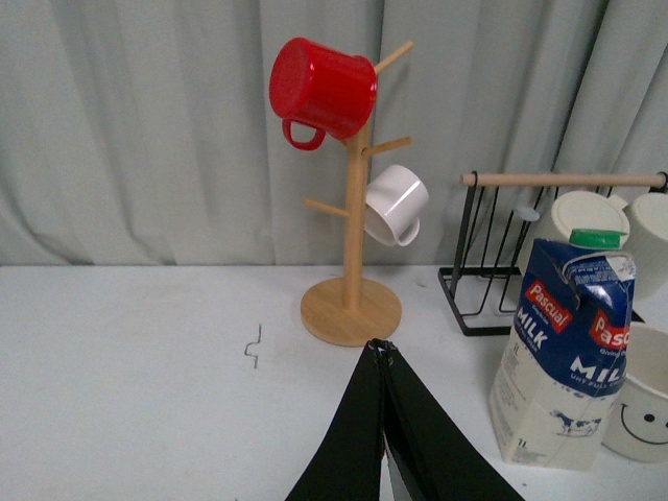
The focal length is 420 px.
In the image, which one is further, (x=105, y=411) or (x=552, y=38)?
(x=552, y=38)

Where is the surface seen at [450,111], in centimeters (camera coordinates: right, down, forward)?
(13.2, -16.6, 47.2)

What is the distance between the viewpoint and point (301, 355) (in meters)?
0.466

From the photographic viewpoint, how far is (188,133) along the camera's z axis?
1.538 ft

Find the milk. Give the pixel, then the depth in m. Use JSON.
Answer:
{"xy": [568, 354], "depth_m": 0.285}

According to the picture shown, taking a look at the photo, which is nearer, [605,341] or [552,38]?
[605,341]

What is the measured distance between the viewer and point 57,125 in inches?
18.25

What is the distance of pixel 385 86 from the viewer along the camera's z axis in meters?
0.446

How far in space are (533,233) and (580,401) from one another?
0.217 m

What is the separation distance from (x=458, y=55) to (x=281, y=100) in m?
0.213

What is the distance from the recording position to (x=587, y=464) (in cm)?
34.1

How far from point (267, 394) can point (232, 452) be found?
69mm

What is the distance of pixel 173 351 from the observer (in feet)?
1.540

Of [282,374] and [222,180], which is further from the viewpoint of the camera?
[222,180]

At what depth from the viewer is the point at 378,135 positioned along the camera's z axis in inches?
19.04

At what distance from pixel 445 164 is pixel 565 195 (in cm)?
14.2

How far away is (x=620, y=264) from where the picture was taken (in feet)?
0.854

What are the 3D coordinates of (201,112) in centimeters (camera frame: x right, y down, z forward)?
(-14.7, -16.0, 46.1)
